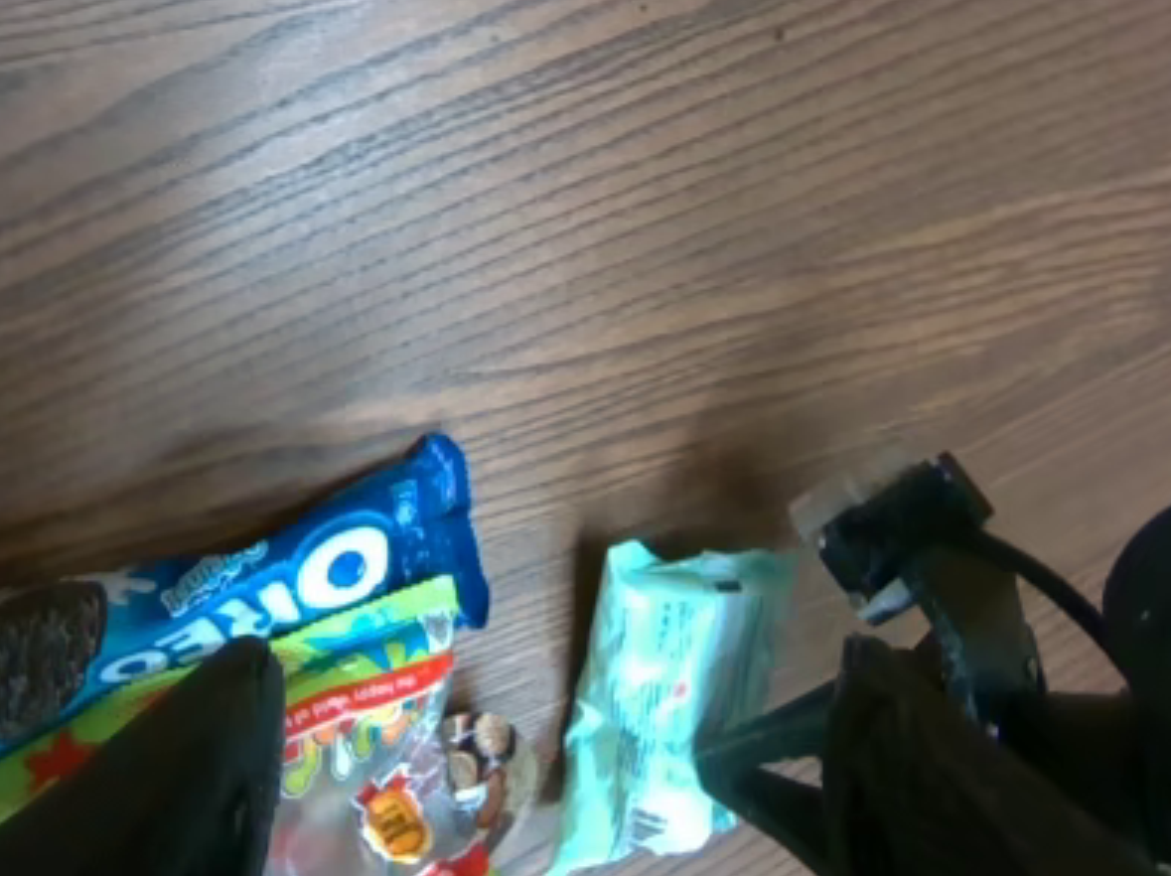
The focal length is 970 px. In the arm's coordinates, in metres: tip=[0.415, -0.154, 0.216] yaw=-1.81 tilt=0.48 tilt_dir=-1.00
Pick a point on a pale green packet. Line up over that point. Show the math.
Pale green packet: at (692, 612)
Where the gripper would land: (297, 373)
Offset right in the image ≈ 0.123 m
Offset up in the image ≈ -0.080 m
Image right, in the arm's axes = (cos(yaw), sin(yaw)) = (cos(-1.81), sin(-1.81)) = (-0.237, -0.972)
Image up, in the arm's axes = (-sin(yaw), cos(yaw)) = (0.972, -0.237)
Move = offset right × image right + offset up × image up = 0.123 × (-0.237, -0.972) + (-0.080) × (0.972, -0.237) = (-0.107, -0.101) m
Goal = tip + move = (0.415, -0.154) + (-0.107, -0.101) = (0.308, -0.255) m
Length of the move = √((-0.107)² + (-0.101)²) = 0.147 m
Lined up already (within 0.02 m)? 0.147 ≥ 0.02, so no
